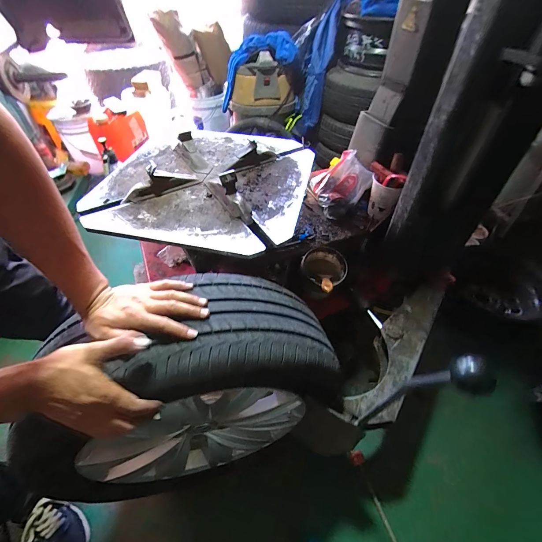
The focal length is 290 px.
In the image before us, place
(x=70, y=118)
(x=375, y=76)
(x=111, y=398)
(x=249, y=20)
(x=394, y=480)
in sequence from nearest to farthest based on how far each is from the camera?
(x=111, y=398) → (x=394, y=480) → (x=375, y=76) → (x=249, y=20) → (x=70, y=118)

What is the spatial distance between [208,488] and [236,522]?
0.359 ft

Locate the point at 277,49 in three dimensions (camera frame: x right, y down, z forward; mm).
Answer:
(27, -951, 1256)

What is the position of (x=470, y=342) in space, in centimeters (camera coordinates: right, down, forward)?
(71.6, 25.7, 105.3)

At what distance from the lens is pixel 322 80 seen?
1.332 m

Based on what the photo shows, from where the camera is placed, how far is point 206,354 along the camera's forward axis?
428 millimetres

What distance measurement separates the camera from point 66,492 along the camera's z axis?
577 mm

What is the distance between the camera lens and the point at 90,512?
2.551 ft

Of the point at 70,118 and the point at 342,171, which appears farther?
the point at 70,118

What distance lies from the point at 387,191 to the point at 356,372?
2.006ft

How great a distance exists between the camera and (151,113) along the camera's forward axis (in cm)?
196.8

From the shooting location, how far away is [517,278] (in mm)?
1114

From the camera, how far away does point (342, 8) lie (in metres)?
1.352

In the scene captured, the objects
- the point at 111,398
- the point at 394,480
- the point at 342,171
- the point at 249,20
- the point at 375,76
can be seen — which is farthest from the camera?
the point at 249,20

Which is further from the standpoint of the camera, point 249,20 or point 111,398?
point 249,20

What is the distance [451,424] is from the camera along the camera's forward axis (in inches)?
34.91

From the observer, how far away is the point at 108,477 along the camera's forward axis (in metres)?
0.607

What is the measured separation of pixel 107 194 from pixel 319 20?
1.269 meters

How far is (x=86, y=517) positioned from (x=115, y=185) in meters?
0.870

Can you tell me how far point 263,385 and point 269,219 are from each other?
0.352 meters

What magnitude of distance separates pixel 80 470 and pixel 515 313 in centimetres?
140.6

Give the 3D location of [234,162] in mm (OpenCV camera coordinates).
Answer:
(-101, -297, 802)

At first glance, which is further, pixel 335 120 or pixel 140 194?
pixel 335 120
